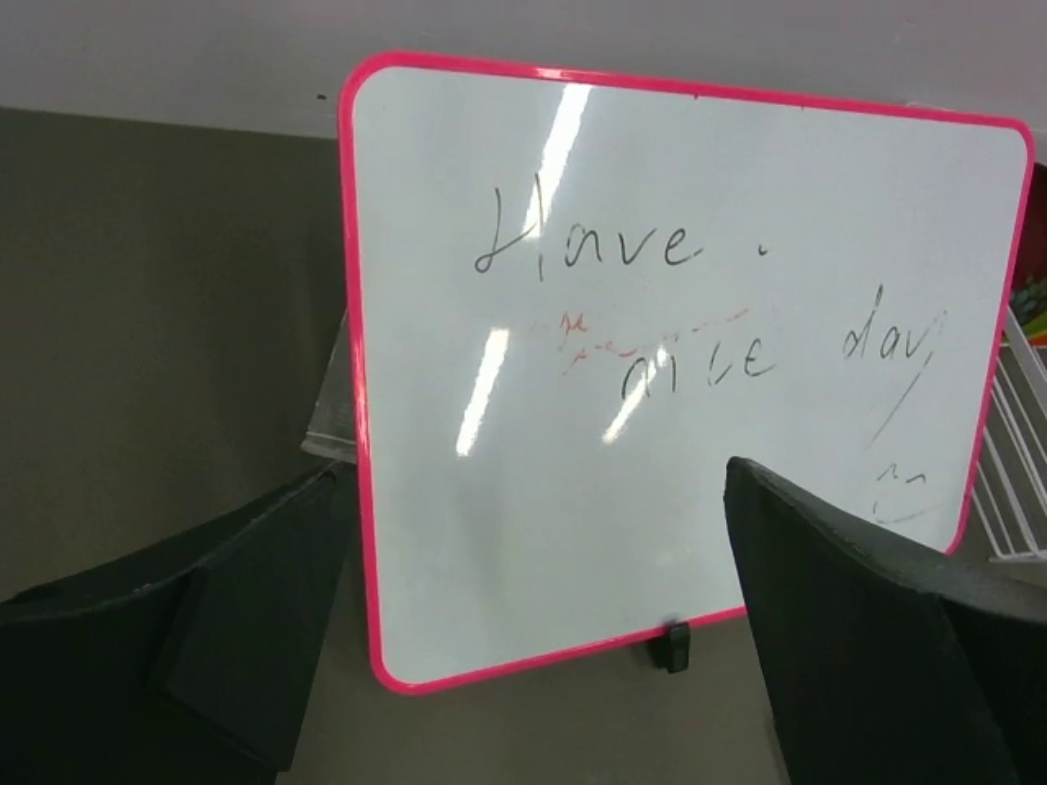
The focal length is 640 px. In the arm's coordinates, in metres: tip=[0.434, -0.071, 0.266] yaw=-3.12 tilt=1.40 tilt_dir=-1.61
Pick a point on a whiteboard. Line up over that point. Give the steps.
Whiteboard: pixel (624, 285)
Where the gripper would land: (413, 621)
Gap right in the picture ~ 0.074 m
Gap up in the picture ~ 0.144 m
Picture right, in the arm's axes = (cos(yaw), sin(yaw)) = (cos(-3.12), sin(-3.12)) = (-1.000, -0.022)
Picture up, in the arm's axes = (-sin(yaw), cos(yaw)) = (0.022, -1.000)
Move = gap right * picture right + gap up * picture up = 0.074 * (-1.000, -0.022) + 0.144 * (0.022, -1.000) = (-0.071, -0.146) m
Target = tip + move = (0.434, -0.071) + (-0.071, -0.146) = (0.363, -0.217) m
Distance to move = sqrt((-0.071)**2 + (-0.146)**2) = 0.162 m
Lined up to begin with (within 0.02 m)? 0.162 >= 0.02, so no
